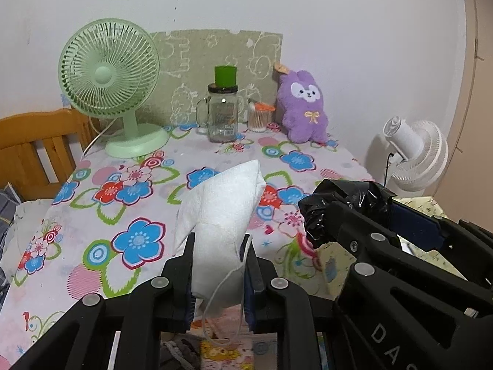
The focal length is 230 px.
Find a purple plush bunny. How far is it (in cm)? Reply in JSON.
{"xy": [305, 119], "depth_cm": 53.7}
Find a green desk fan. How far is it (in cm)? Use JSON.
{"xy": [109, 62], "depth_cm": 34.0}
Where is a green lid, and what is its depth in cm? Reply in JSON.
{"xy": [225, 74], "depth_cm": 47.0}
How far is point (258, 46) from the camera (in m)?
0.547
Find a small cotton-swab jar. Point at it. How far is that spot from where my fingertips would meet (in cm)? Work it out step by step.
Where the fingertips would meet: at (216, 240), depth: about 13.1 cm
Small cotton-swab jar: at (260, 112), depth: about 56.8 cm
Forward = object depth - fingertip depth = 56.8 - 13.1 = 43.7 cm
Right of the fingertips: about 11.5 cm
Down from the fingertips: about -21.4 cm
Total distance = sqrt(forward^2 + right^2 + down^2) = sqrt(43.7^2 + 11.5^2 + (-21.4)^2) = 50.0 cm
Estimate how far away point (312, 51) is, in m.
0.554
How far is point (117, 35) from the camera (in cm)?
31.9
